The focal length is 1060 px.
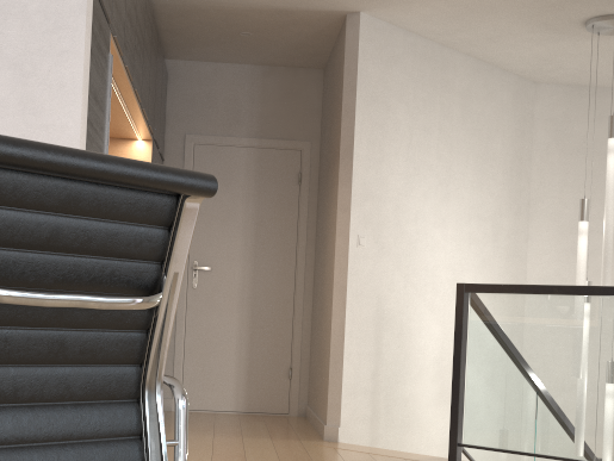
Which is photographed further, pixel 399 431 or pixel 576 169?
pixel 576 169

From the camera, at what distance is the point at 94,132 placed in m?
3.97

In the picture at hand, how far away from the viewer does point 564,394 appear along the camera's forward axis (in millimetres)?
5394

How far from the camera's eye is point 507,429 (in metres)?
5.59

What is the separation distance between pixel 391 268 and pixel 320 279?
821 mm

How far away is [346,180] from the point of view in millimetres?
6683

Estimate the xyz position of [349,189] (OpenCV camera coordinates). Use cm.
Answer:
(27, -25, 666)

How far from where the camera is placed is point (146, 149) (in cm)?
693

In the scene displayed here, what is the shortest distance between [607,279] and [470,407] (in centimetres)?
133

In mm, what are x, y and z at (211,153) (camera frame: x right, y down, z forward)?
(-735, -592, 8196)

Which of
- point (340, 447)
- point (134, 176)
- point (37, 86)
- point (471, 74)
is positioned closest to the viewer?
point (134, 176)

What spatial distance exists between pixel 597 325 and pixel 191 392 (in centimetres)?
368

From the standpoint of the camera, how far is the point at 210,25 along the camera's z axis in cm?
722

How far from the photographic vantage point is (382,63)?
6.91 metres

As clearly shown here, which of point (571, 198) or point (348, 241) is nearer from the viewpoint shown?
point (348, 241)

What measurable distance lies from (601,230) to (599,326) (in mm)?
3234

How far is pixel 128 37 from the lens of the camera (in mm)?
5061

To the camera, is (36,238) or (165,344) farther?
(165,344)

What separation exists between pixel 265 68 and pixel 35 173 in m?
6.92

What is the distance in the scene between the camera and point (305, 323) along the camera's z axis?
26.8 ft

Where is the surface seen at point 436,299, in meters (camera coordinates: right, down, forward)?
(0.90, 0.48, 7.36)

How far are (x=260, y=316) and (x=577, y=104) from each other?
9.86ft

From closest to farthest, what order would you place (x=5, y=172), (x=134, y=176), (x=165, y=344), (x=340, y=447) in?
(x=5, y=172), (x=134, y=176), (x=165, y=344), (x=340, y=447)
